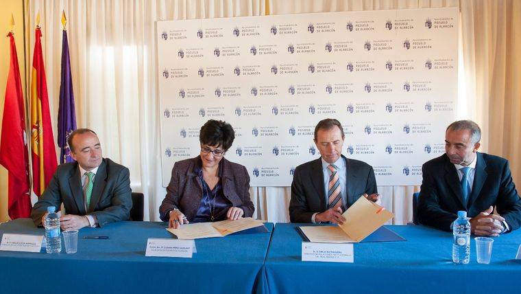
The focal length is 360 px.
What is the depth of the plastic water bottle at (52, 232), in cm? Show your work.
Endpoints: (50, 206), (54, 253)
Physical span ≈ 24.1 cm
Span in pixels = √((54 − 50)² + (253 − 206)²) = 47 px
Depth = focal length × physical span / span in pixels = 360 × 24.1 / 47 = 184.6 cm
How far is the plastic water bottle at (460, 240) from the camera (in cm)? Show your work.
Endpoints: (461, 210), (461, 264)
Physical span ≈ 23.6 cm
Span in pixels = 264 − 210 = 54 px
Depth = focal length × physical span / span in pixels = 360 × 23.6 / 54 = 157.3 cm
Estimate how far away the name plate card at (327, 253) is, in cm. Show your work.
Endpoints: (301, 252), (354, 253)
Physical span ≈ 24.1 cm
Span in pixels = √((354 − 301)² + (253 − 252)²) = 53 px
Depth = focal length × physical span / span in pixels = 360 × 24.1 / 53 = 163.7 cm
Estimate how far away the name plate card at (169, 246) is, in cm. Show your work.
Endpoints: (145, 247), (195, 249)
Physical span ≈ 23.6 cm
Span in pixels = √((195 − 145)² + (249 − 247)²) = 50 px
Depth = focal length × physical span / span in pixels = 360 × 23.6 / 50 = 169.9 cm
